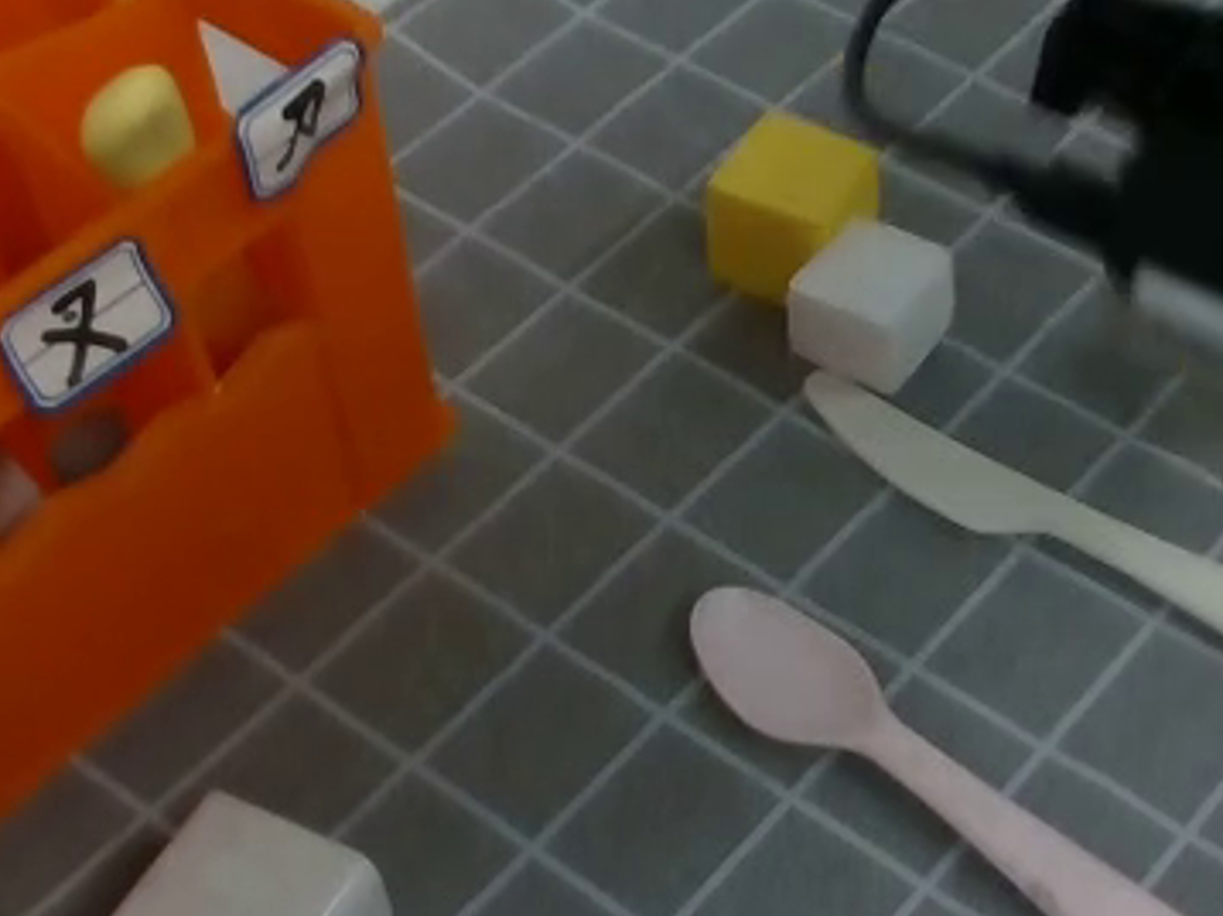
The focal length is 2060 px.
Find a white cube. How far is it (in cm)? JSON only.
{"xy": [869, 302], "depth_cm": 55.8}
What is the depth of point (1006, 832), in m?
0.483
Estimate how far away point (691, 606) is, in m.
0.534
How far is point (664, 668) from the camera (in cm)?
52.2
